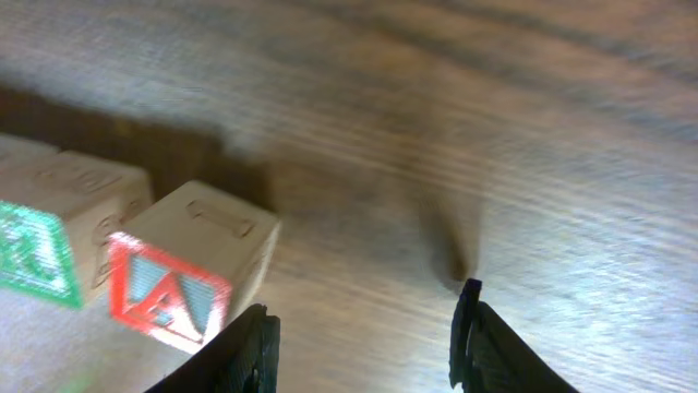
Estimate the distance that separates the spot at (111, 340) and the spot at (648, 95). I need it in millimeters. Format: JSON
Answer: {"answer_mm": 199}
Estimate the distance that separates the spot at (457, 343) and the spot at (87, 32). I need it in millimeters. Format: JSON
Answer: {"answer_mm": 125}
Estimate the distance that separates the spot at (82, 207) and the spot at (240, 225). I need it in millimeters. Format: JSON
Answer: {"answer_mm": 38}
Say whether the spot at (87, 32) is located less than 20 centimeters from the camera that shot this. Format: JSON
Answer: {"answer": true}
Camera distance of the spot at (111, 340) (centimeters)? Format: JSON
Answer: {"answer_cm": 15}
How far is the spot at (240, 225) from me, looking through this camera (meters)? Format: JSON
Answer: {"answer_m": 0.10}
